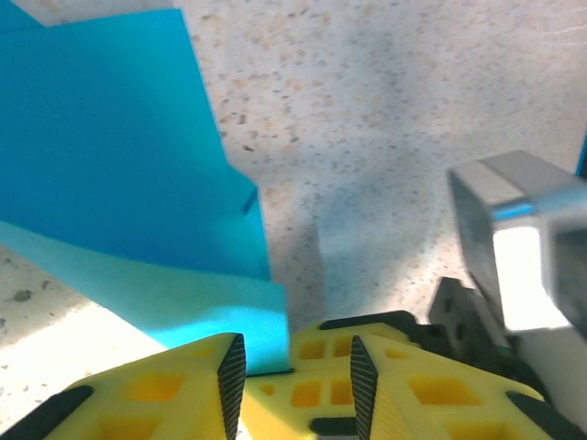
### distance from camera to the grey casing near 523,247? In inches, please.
Roughly 3.4 in.

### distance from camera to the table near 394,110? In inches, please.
Roughly 6.8 in.

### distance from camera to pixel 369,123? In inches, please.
Roughly 6.4 in.

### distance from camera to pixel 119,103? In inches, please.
Roughly 3.5 in.

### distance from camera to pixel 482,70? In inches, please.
Roughly 8.7 in.

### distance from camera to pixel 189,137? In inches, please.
Roughly 4.1 in.

